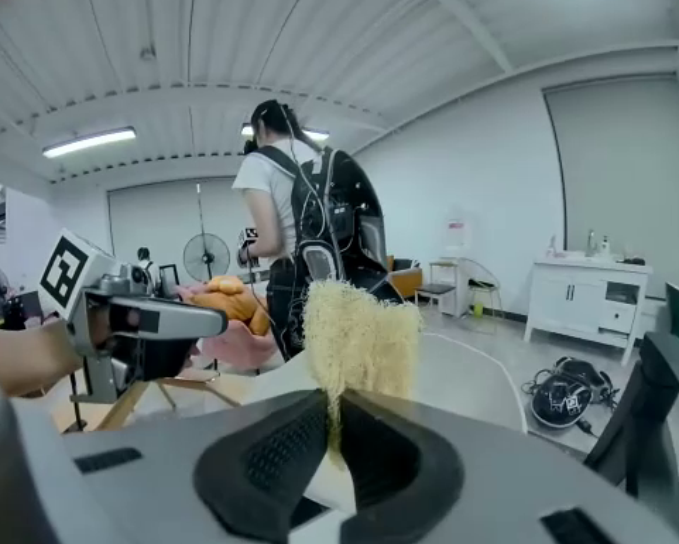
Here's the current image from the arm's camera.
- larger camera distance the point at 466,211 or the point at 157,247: point at 157,247
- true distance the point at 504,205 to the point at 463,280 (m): 1.0
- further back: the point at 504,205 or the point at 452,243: point at 452,243
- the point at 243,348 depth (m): 1.4
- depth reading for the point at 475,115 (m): 2.1
